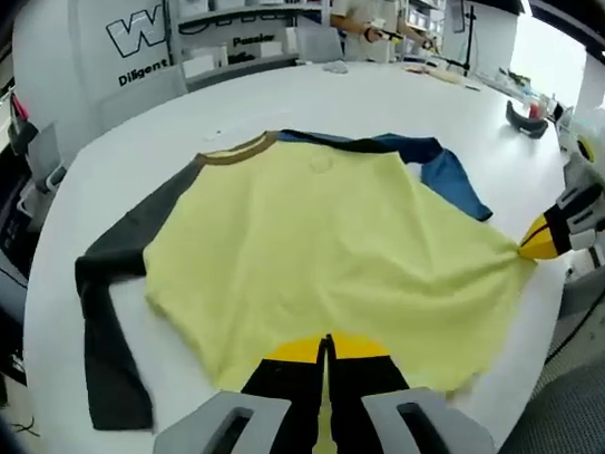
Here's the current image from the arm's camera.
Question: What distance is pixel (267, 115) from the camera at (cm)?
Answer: 45.8

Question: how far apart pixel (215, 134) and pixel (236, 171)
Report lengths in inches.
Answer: 6.8

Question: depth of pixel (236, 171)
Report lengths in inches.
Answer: 11.9

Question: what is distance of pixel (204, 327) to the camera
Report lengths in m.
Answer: 0.162

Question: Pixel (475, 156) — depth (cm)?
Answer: 32.9

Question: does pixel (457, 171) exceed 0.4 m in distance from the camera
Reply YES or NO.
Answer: NO

